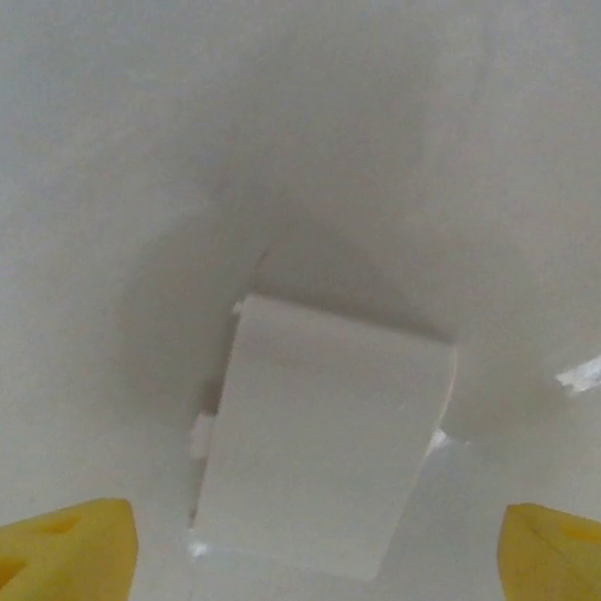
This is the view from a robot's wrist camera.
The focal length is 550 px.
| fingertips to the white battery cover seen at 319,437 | right: 0 mm, up: 6 mm, forward: 17 mm |
